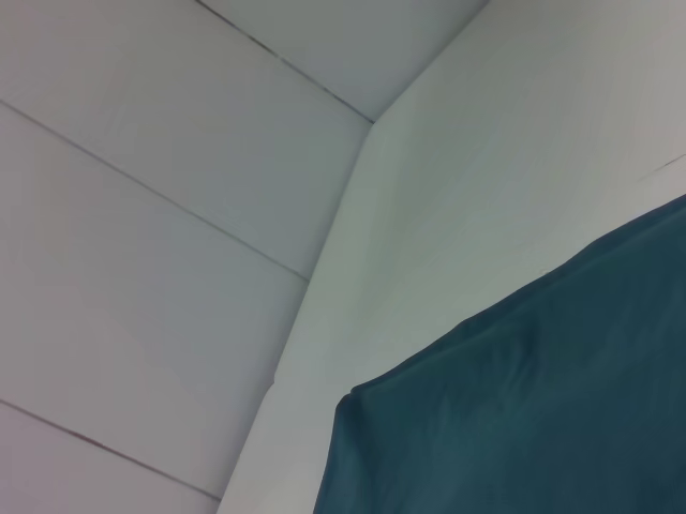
- Depth of the shirt @ <536, 408> from the viewer (centimeters)? Use a full sentence.
- The shirt @ <536, 408> has a depth from the camera of 43.3 cm.
- Quick one: depth of the point at <209, 295> (centimeters)? Use a full sentence.
- The camera sees the point at <209, 295> at a depth of 105.1 cm.
- Straight-line distance, the shirt @ <536, 408> to the point at <656, 495> (centimeters)? Use a full sentence.
- From the shirt @ <536, 408> to the point at <656, 495> it is 12.0 cm.
